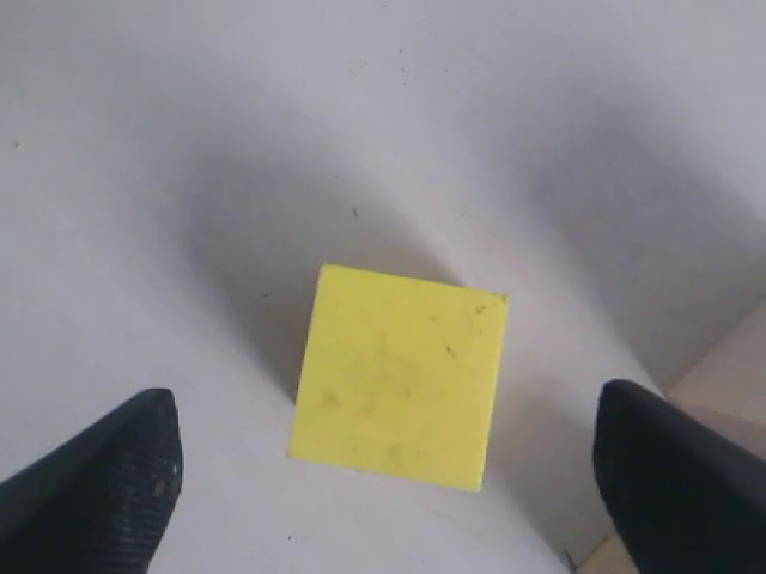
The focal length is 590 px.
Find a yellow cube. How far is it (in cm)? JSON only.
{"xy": [402, 358], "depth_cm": 17.7}
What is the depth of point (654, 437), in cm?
9.7
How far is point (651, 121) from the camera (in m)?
0.241
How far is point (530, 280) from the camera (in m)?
0.238
